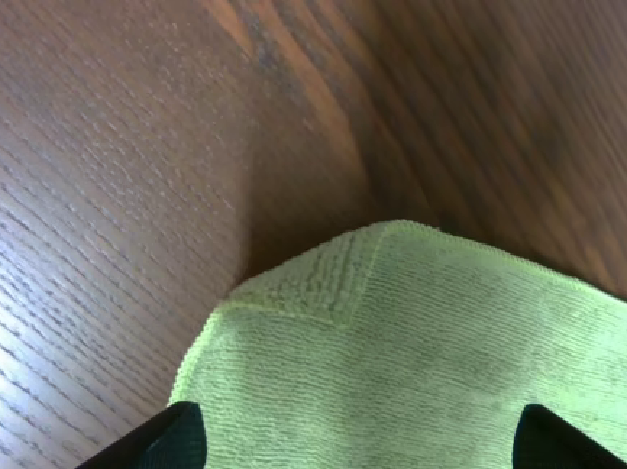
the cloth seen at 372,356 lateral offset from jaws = Right 0.7 centimetres
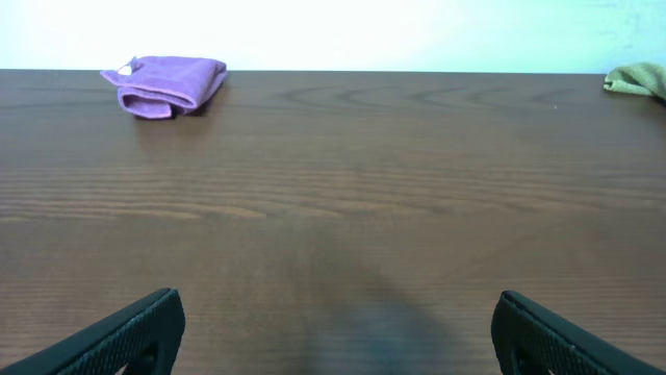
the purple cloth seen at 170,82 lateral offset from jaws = Left 21.7 centimetres
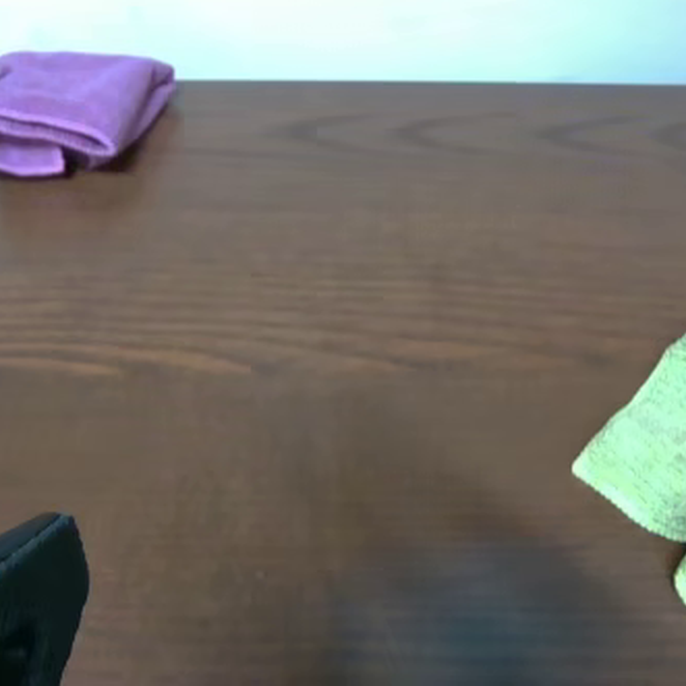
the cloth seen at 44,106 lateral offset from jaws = Left 22.5 centimetres
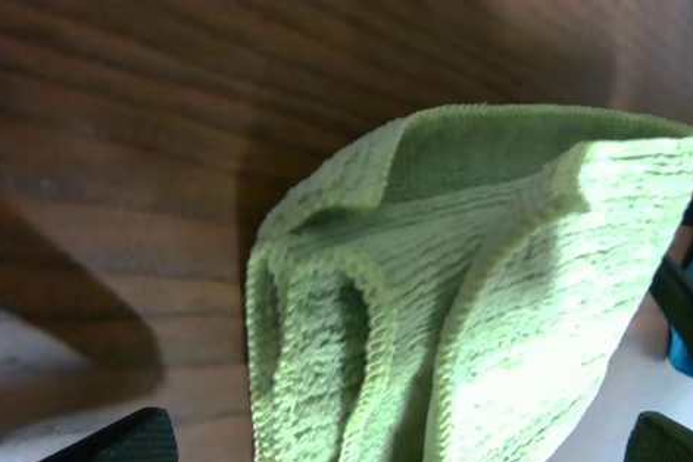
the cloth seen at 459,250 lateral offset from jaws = Right 1.4 centimetres
